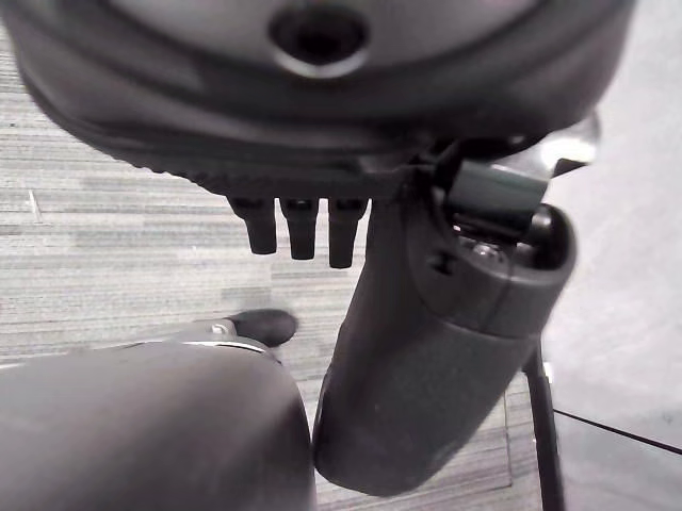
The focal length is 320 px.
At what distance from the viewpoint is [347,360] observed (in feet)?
0.269

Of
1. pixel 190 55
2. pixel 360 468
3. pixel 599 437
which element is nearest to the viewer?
pixel 190 55

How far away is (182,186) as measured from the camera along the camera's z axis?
611mm

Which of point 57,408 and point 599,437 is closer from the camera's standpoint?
point 57,408

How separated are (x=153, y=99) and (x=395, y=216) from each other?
42 millimetres

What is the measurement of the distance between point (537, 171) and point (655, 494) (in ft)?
2.573

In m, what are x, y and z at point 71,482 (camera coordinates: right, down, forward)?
(-0.055, 0.044, 0.065)

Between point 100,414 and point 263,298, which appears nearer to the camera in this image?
point 100,414

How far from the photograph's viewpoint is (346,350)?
0.083 meters

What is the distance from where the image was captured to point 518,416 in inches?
29.32

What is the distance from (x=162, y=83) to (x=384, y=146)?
3.1 cm

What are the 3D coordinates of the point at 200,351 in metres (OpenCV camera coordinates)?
(-0.042, 0.026, 0.097)

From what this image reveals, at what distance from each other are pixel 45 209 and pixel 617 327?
1033 millimetres

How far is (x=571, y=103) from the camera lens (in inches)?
1.71

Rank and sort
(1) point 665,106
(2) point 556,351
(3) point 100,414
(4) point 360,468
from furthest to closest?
(2) point 556,351 > (1) point 665,106 > (4) point 360,468 > (3) point 100,414

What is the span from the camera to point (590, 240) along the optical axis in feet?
2.019

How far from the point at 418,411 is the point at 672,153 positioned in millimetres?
678

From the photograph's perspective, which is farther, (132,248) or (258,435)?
(132,248)

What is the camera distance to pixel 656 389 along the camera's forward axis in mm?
516

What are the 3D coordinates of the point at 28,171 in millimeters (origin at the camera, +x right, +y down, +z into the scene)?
(-551, -169, 561)

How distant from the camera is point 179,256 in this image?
0.595 m

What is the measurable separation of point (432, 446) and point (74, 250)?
2.251 ft

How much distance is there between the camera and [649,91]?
0.510m
